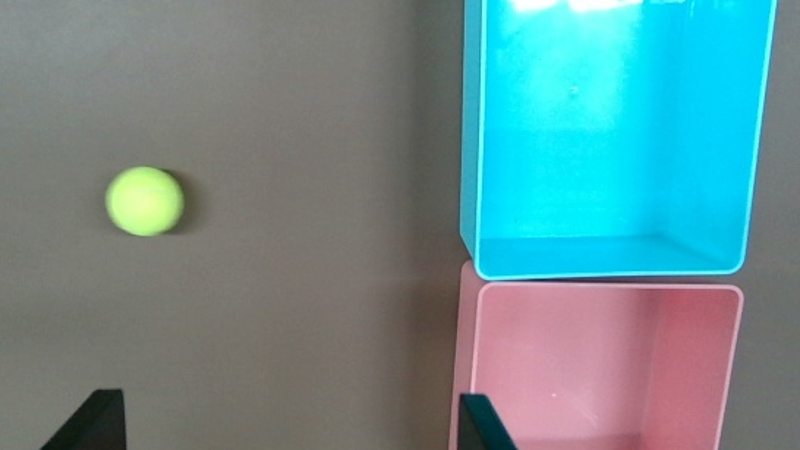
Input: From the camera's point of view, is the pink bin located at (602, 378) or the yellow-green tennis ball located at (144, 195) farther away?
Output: pink bin
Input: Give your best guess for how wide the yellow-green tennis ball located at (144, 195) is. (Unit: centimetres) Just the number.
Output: 7.3
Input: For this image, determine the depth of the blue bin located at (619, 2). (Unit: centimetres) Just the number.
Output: 54.5
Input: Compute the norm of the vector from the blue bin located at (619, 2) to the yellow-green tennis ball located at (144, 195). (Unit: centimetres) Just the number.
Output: 49.0
